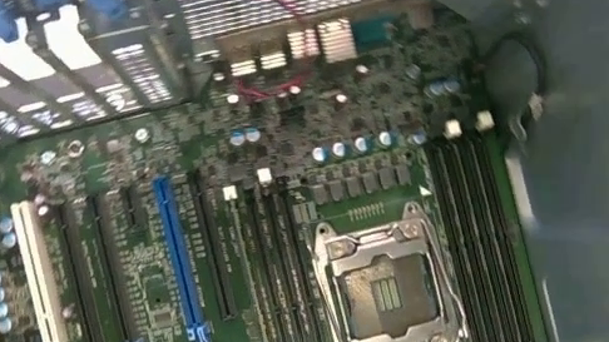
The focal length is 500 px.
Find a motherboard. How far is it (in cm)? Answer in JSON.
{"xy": [216, 254], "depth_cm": 29.4}
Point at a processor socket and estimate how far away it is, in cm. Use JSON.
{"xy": [394, 308], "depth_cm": 30.0}
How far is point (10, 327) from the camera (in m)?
0.290
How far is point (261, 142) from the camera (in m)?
0.304
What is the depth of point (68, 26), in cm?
19.4
